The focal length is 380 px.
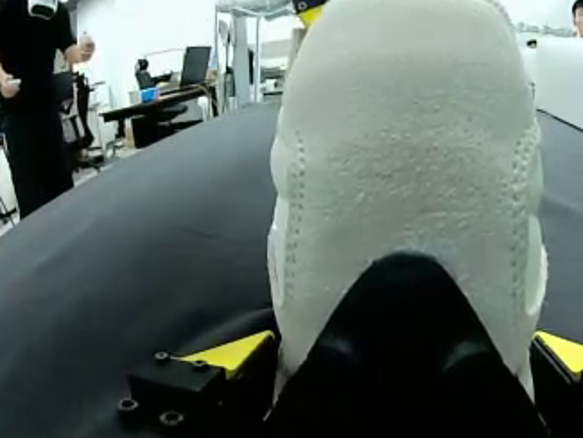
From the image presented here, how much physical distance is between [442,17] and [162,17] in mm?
5945

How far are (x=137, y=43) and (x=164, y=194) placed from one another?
5.95m

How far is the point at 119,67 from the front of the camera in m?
5.30

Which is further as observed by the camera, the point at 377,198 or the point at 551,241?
the point at 551,241

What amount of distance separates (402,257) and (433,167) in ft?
0.06

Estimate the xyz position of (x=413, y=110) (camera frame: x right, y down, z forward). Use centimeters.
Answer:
(2.4, -2.2, 7.1)

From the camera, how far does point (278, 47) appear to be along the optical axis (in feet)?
14.64

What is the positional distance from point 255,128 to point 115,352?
0.49 metres

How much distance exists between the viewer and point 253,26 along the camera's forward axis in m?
1.96

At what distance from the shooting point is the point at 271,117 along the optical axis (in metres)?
0.69

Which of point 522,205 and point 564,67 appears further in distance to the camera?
point 564,67

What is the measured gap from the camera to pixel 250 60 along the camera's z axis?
208.9cm

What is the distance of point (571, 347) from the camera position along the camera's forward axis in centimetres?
7.9

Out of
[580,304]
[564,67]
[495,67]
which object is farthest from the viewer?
[564,67]

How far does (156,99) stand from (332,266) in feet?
6.28

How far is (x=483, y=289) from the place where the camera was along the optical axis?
70mm

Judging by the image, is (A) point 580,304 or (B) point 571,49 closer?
(A) point 580,304

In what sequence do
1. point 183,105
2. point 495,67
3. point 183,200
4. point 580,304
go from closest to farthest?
point 495,67 → point 580,304 → point 183,200 → point 183,105

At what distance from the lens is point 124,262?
0.23 meters

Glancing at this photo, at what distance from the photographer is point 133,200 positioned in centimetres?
34.7

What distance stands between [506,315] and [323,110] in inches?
2.39

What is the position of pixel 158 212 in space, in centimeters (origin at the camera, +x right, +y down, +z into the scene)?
(-11.3, -0.4, 30.4)

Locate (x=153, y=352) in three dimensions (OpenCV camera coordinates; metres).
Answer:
(-0.064, 0.057, 0.152)
